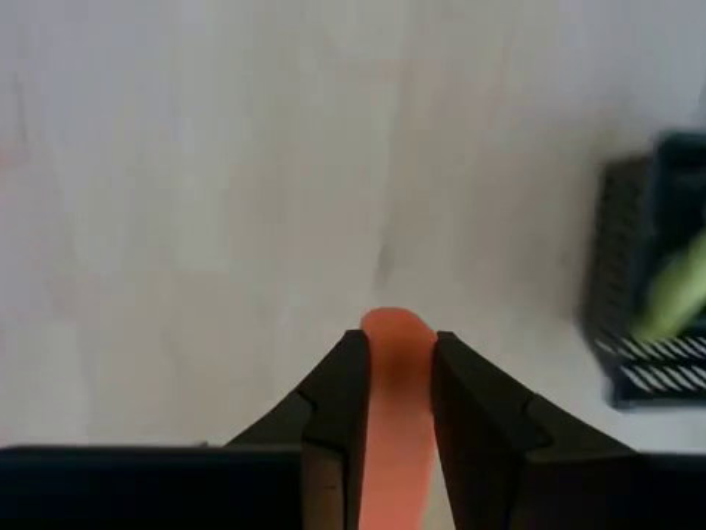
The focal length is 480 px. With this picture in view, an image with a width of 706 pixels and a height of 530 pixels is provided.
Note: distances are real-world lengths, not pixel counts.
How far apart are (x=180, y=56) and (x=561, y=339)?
226mm

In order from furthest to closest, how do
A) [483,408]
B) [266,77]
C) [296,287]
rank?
[296,287] → [266,77] → [483,408]

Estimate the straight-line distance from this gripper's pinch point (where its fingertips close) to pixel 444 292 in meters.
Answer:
0.131

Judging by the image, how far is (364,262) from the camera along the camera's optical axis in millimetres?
228

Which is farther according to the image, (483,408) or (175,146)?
(175,146)

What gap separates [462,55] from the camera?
20.8cm

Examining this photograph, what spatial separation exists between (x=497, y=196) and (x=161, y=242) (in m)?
0.158

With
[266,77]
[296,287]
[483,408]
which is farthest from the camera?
[296,287]

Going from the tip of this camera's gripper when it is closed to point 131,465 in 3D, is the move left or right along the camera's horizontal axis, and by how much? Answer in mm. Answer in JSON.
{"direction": "left", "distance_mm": 26}

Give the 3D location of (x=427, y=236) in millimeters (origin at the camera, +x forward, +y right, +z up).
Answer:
(228, 35, 14)

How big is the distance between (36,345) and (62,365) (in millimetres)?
15

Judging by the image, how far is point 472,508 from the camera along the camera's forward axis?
73 millimetres

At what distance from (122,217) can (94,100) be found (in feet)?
0.164

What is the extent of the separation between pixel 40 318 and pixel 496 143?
228 mm

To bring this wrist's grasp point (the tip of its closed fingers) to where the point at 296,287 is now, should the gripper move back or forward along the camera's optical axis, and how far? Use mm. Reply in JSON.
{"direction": "forward", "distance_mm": 119}

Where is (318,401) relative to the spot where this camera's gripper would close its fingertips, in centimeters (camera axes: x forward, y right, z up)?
(-3.9, -1.5, 0.0)

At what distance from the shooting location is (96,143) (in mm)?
205

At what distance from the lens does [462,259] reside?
23.2cm

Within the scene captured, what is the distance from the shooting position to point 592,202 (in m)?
0.230

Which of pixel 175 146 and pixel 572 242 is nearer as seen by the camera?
pixel 175 146

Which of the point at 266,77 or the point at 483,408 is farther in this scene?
the point at 266,77

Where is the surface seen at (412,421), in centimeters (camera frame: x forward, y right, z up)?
(10.3, 1.3, -3.4)

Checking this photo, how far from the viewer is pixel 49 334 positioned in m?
0.224

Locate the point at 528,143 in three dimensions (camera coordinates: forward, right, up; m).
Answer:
(0.220, 0.081, 0.056)

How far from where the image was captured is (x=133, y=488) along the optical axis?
35 mm

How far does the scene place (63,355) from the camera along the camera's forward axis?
0.228m
